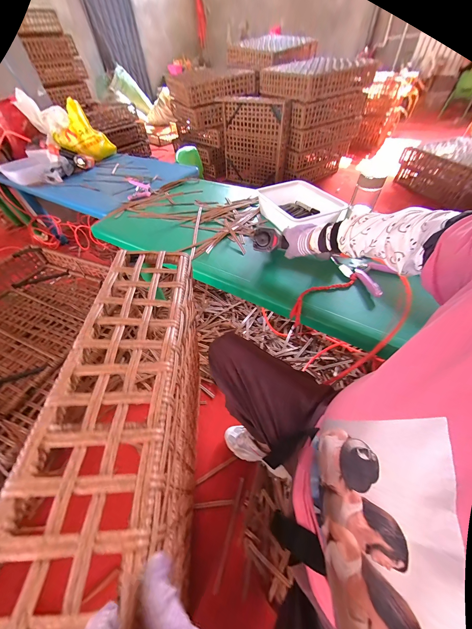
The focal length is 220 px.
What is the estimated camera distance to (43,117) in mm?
1241

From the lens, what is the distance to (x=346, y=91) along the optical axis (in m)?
1.41

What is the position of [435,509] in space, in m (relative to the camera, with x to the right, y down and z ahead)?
(0.130, 0.127, 0.143)

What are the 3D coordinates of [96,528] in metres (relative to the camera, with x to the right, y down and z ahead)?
(-0.112, 0.173, 0.176)

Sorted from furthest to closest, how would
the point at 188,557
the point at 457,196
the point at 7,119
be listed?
the point at 457,196
the point at 7,119
the point at 188,557

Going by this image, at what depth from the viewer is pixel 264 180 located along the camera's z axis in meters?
2.05

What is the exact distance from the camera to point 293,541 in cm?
30.3

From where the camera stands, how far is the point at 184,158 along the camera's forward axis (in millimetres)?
1330

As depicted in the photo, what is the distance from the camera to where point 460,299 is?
193 mm

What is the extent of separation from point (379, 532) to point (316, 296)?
43.0cm

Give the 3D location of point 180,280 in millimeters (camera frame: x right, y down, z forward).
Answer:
(-97, -59, 386)

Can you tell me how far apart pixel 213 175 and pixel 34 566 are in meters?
2.70

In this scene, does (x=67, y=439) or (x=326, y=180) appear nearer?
(x=67, y=439)

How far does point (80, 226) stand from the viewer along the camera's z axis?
163.8 centimetres

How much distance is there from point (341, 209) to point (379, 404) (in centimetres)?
64.0

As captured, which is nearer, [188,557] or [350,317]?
[350,317]

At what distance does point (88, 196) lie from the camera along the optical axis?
100.2 centimetres

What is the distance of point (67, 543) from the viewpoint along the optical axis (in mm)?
172

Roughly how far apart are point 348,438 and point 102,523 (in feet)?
0.77

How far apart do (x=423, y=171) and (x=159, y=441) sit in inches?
96.08

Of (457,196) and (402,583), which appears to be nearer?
(402,583)

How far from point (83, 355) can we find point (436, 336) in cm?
38.8

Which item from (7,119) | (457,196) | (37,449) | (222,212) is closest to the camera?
(37,449)
